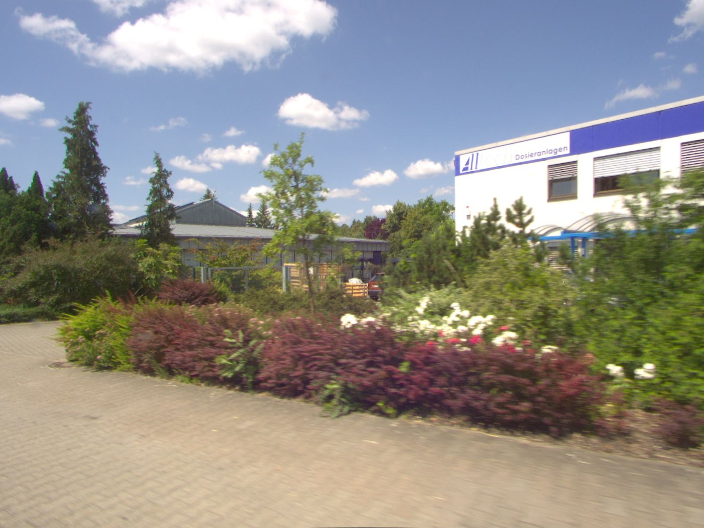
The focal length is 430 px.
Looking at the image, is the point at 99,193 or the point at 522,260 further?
the point at 99,193

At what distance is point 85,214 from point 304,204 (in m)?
14.8

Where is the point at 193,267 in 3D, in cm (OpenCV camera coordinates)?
(-742, 17, 2045)

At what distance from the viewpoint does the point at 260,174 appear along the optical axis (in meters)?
8.24

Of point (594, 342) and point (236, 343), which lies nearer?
point (236, 343)

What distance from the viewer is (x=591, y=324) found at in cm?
574

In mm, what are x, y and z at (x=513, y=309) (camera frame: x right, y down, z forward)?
(2116, 579, 5588)

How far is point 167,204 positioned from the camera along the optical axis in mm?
20794

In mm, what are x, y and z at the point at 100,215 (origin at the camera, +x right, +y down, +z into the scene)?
(-10861, -1995, 19014)

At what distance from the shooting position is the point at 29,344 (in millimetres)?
9381

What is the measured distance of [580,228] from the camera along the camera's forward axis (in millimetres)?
13821

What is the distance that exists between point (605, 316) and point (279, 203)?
5521 millimetres

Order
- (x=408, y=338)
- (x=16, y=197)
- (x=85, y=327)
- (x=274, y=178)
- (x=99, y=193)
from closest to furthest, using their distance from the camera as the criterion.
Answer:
(x=408, y=338), (x=85, y=327), (x=274, y=178), (x=16, y=197), (x=99, y=193)

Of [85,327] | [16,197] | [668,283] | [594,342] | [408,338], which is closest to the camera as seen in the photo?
[408,338]

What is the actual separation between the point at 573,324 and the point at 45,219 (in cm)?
1985

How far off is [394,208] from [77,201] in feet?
103

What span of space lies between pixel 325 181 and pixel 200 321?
3.10 metres

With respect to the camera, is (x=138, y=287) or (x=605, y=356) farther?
(x=138, y=287)

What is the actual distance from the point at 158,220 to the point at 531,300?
1906 centimetres

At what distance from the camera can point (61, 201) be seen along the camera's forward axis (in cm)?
1820

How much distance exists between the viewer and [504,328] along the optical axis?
18.1 feet

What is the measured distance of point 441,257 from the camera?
8502 millimetres

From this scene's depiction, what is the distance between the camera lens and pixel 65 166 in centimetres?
1766
